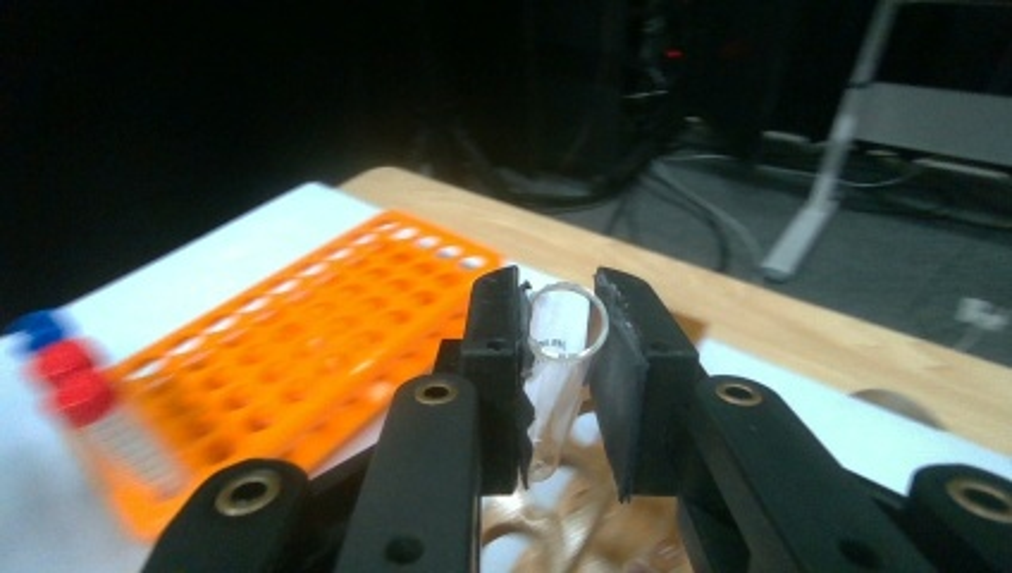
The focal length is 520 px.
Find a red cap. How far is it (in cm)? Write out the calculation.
Location: (87, 399)
Edge pixels: (65, 379), (102, 416)
Span in pixels = √((102 - 65)² + (416 - 379)²) = 52 px
Actual span ≈ 2.0 cm
Depth = focal length × actual span / span in pixels = 520 × 2.0 / 52 = 20.0 cm
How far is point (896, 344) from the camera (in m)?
0.354
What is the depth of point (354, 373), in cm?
27.9
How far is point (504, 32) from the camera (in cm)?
141.3
